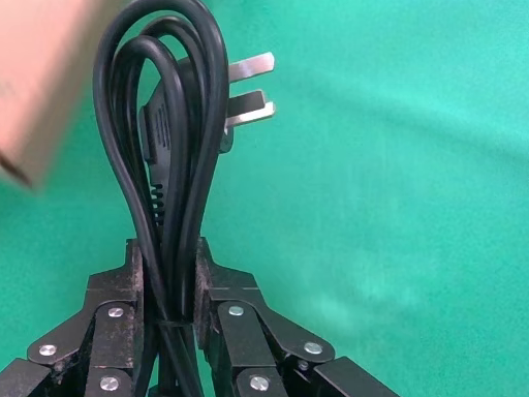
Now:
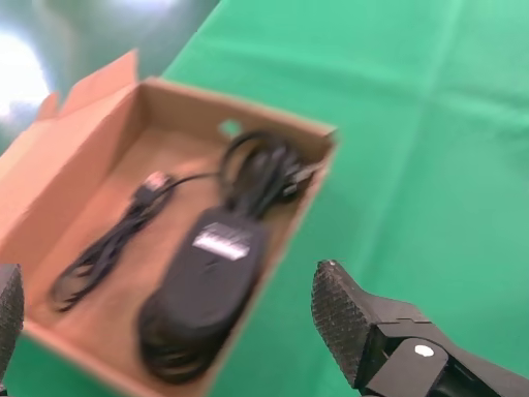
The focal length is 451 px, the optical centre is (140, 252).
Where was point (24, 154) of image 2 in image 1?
out of view
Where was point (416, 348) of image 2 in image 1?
on the gripper
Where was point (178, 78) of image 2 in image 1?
out of view
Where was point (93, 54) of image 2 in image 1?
out of view
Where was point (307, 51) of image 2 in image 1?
out of view
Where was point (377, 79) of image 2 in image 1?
out of view
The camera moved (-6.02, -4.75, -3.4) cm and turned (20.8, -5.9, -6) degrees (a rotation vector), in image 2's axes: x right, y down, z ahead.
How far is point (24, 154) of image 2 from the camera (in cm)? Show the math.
Same point in image 1: out of view, so can't triangulate
Estimated depth ≈ 52.5 cm
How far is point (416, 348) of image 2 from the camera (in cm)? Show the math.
Same point in image 1: it moves with the camera, so can't triangulate
Estimated depth ≈ 10.4 cm
